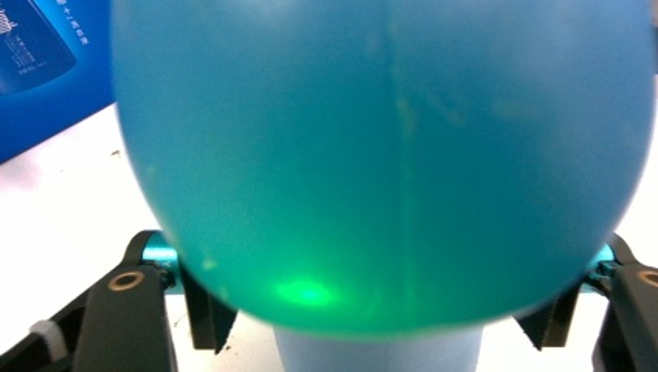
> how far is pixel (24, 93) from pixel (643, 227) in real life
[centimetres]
Somewhere around 46.7 centimetres.
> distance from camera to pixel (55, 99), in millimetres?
It's roughly 314 millimetres from the lens.
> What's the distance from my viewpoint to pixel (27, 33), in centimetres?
Estimated at 28.5 centimetres.
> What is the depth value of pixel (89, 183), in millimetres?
Estimated at 263 millimetres.
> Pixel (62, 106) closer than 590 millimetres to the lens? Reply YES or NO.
YES
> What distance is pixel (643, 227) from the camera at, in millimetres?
I'd say 187 millimetres.
